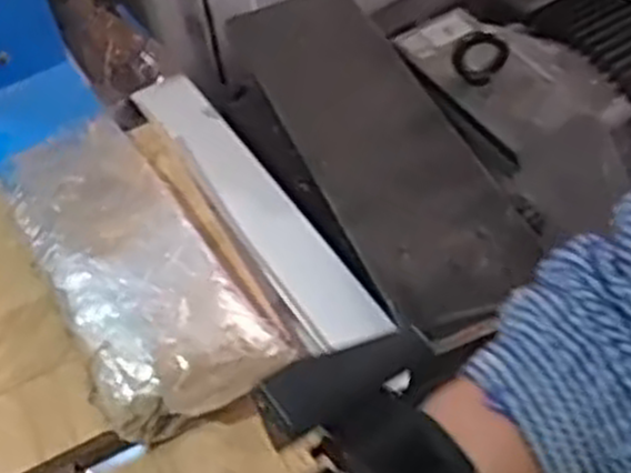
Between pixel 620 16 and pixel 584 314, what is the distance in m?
0.435

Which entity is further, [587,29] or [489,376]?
[587,29]

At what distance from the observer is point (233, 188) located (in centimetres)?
56.7

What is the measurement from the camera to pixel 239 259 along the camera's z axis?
0.499m

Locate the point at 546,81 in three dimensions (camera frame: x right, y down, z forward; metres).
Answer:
(0.161, -0.108, 0.618)

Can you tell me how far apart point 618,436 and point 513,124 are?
12.14 inches

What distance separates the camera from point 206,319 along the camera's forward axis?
1.472ft

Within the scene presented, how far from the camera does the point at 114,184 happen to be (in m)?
0.514

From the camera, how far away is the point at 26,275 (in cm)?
50.1

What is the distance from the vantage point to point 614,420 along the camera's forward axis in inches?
12.33

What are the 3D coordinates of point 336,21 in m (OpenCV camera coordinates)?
(0.015, -0.155, 0.640)

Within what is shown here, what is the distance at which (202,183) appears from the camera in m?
0.554

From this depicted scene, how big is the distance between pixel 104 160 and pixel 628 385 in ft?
1.102

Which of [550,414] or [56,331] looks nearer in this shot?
[550,414]

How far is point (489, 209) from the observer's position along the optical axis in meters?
0.533

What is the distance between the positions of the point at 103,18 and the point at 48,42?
14.1 centimetres

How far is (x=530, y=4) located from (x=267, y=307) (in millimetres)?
401

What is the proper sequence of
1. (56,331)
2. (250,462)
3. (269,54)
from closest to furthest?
(250,462), (56,331), (269,54)

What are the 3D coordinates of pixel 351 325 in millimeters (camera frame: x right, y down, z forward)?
(20, 50, 496)

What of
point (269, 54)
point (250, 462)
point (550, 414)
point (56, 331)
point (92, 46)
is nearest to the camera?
point (550, 414)

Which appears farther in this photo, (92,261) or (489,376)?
(92,261)

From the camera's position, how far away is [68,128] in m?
0.549

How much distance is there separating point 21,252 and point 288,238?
6.10 inches
